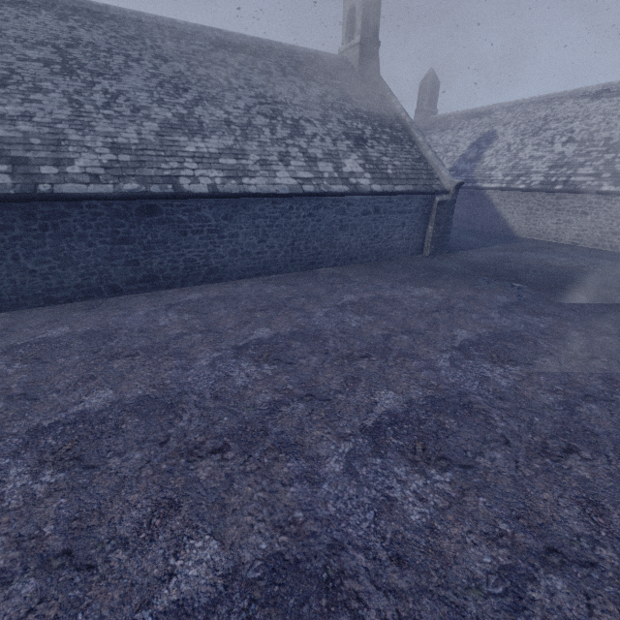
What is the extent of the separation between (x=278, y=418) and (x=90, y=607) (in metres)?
2.63

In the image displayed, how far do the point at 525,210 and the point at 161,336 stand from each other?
21991 millimetres

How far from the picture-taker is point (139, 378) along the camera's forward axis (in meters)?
5.55

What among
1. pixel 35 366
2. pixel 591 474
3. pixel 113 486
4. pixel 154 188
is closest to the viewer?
pixel 113 486

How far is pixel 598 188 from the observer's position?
16141 millimetres

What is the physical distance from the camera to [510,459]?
13.2 ft

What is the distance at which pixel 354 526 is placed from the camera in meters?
3.23

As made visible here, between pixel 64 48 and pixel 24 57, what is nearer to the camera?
pixel 24 57

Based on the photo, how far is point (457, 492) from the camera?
3600 mm

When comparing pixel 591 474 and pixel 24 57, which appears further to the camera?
pixel 24 57

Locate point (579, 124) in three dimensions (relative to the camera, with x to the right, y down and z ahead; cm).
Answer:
(1686, -1159, 1938)

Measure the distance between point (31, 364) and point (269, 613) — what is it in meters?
6.15

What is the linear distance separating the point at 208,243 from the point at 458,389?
27.0 feet

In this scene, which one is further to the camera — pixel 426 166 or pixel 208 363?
pixel 426 166

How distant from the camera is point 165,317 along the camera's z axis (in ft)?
26.1

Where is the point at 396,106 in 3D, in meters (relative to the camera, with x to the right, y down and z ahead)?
(4.32, -10.15, 15.44)

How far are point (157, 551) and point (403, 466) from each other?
9.30 ft

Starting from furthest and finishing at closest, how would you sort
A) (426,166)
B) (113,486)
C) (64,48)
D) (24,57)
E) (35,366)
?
(426,166) → (64,48) → (24,57) → (35,366) → (113,486)

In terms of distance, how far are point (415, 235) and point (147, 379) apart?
12497 mm

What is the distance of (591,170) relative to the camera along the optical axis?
1700cm

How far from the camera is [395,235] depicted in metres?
13.6

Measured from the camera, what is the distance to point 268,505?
3434 millimetres

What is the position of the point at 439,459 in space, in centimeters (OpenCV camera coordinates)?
(168, 194, 402)
